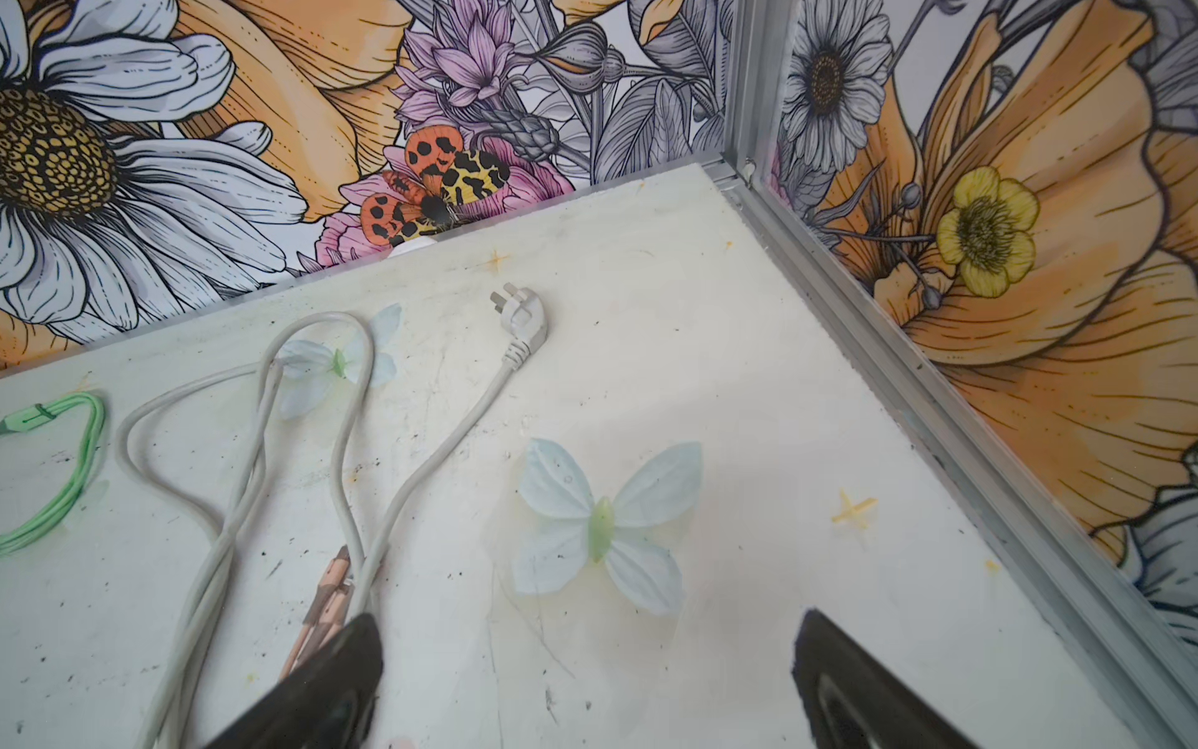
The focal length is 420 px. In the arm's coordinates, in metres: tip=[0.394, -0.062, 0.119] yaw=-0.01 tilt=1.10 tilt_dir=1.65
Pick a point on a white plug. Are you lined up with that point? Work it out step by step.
White plug: at (521, 310)
Where the gripper would land if lowered vertically: (629, 677)
Gap right in the image ≈ -0.057 m
Gap up in the image ≈ 0.197 m
Image right, in the arm's axes = (cos(yaw), sin(yaw)) = (cos(-0.01), sin(-0.01)) = (1.000, -0.010)
Image up, in the arm's axes = (-sin(yaw), cos(yaw)) = (0.010, 1.000)
Move = gap right × image right + gap up × image up = -0.057 × (1.000, -0.010) + 0.197 × (0.010, 1.000) = (-0.055, 0.198) m
Goal = tip + move = (0.394, -0.062) + (-0.055, 0.198) = (0.339, 0.136) m
Length of the move = √((-0.055)² + 0.198²) = 0.205 m
Lined up (within 0.02 m)? 0.205 ≥ 0.02, so no
